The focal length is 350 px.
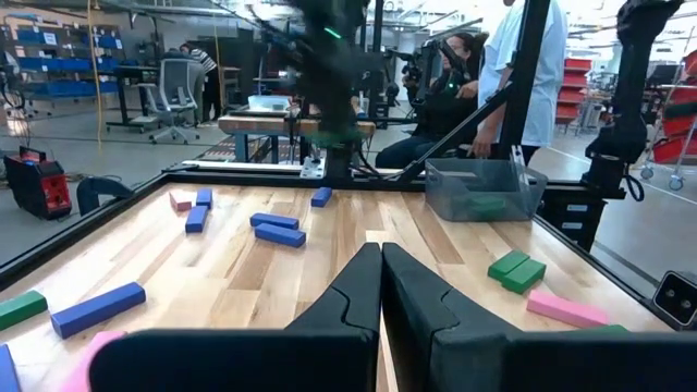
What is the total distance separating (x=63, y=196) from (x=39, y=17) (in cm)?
281.8

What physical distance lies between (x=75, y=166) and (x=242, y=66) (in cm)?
220.2

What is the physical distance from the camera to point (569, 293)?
1.412 ft

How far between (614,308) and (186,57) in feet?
16.942

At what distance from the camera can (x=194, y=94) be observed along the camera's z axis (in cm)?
471.7

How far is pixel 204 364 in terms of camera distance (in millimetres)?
34

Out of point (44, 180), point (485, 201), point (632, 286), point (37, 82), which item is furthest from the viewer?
point (37, 82)

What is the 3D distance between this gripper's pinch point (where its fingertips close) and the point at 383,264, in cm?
2.1

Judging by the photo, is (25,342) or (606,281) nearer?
(25,342)

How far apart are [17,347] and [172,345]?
0.407 meters

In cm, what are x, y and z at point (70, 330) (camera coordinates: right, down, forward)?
(-26.1, 12.2, 32.4)

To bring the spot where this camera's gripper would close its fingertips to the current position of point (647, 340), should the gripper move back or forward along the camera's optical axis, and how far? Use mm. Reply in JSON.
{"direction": "back", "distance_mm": 75}

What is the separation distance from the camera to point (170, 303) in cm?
37.8

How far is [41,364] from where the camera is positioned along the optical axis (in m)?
0.294

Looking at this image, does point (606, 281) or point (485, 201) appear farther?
point (485, 201)

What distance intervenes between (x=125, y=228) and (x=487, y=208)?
59.5 cm

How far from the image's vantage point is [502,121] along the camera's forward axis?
0.743m

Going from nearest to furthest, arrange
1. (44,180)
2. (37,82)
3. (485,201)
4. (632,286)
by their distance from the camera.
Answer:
1. (632,286)
2. (485,201)
3. (44,180)
4. (37,82)

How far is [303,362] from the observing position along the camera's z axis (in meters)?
0.035

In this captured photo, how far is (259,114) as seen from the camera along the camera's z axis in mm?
1929

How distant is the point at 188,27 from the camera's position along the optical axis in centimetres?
446.5

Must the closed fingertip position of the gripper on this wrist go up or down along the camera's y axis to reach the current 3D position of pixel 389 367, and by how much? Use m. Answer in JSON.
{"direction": "down", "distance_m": 0.130}

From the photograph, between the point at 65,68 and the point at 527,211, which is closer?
the point at 527,211

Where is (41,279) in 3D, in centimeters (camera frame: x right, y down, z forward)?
(-35.6, 9.2, 40.2)

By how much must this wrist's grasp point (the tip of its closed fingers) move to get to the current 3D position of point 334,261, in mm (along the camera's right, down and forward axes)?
(-32, 66, 369)

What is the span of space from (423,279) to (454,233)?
20.71 inches

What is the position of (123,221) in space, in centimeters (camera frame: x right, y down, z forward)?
(-36.3, 3.6, 56.0)
